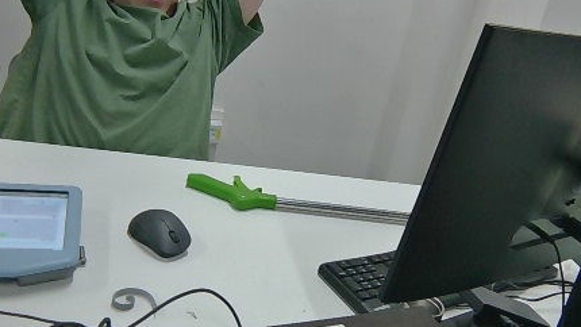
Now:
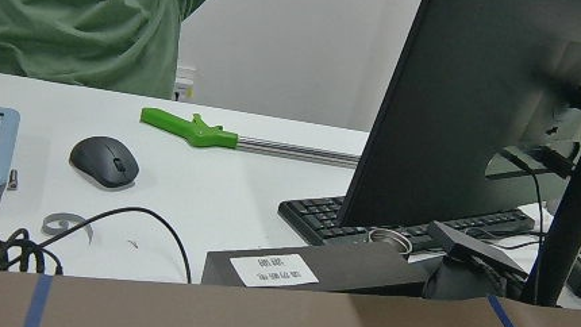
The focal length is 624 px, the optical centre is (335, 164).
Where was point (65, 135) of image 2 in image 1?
[122, 207]
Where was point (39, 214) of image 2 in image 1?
[108, 289]
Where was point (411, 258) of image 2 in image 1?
[443, 317]
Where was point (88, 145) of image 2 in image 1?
[144, 218]
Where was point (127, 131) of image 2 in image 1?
[176, 198]
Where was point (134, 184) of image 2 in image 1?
[187, 253]
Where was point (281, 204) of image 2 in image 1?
[321, 267]
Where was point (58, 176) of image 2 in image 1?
[120, 249]
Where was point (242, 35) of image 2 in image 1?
[268, 77]
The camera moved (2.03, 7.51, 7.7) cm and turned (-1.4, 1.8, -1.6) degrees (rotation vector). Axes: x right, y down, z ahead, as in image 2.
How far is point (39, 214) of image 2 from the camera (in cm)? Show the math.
In image 1: (108, 289)
Lens distortion: small
Corrected for the turn = (108, 289) rotated by (1.4, -1.8, 1.6) degrees = (83, 268)
Disparity in y = 268 − 214 = 54 px
Pixels from centre = 268 − 164 = 104 px
Depth = (focal length × move down − pixels from centre × move ahead) / disparity = (624 × 7.51 − 104 × 7.7) / 54 = (4686.24 − 800.8) / 54 = 3885.44 / 54 = 72.0 cm
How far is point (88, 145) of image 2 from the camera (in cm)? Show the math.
In image 1: (144, 218)
Lens distortion: small
Corrected for the turn = (144, 218) rotated by (1.4, -1.8, 1.6) degrees = (121, 197)
Disparity in y = 197 − 145 = 52 px
Pixels from centre = 197 − 164 = 33 px
Depth = (focal length × move down − pixels from centre × move ahead) / disparity = (624 × 7.51 − 33 × 7.7) / 52 = (4686.24 − 254.1) / 52 = 4432.14 / 52 = 85.2 cm
